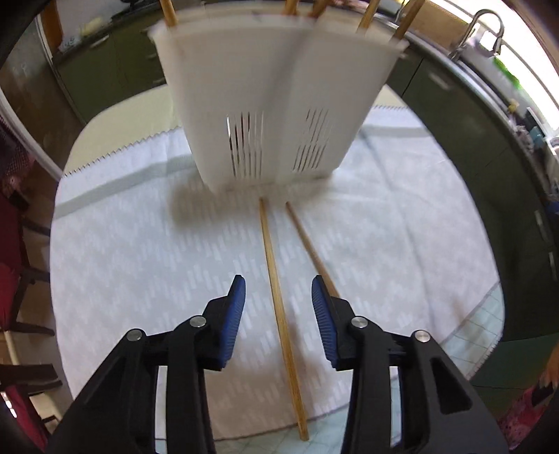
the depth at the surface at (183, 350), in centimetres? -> The surface at (183, 350) sits about 6.3 centimetres away.
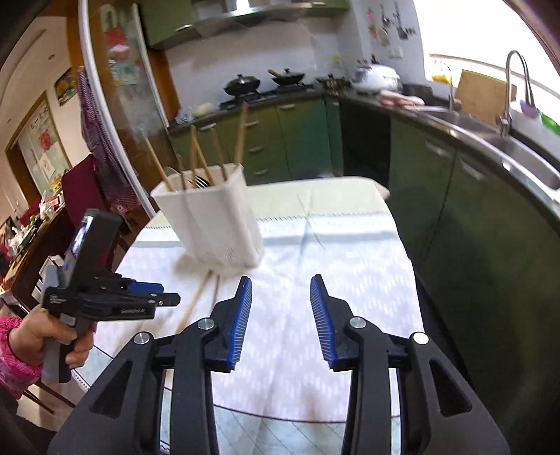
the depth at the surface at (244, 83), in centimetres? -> The surface at (244, 83) sits about 144.1 centimetres away.
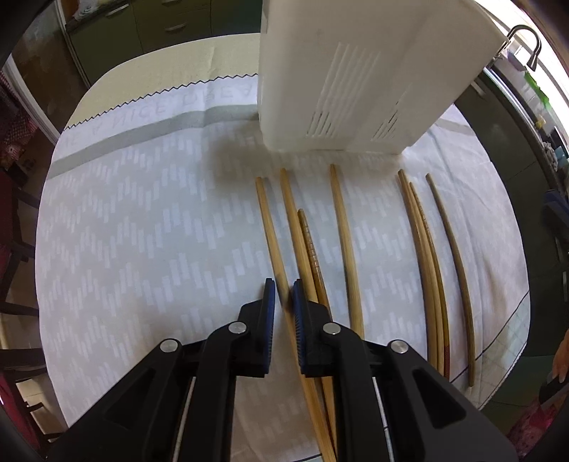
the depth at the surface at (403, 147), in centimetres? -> The surface at (403, 147) sits about 16.3 centimetres away.
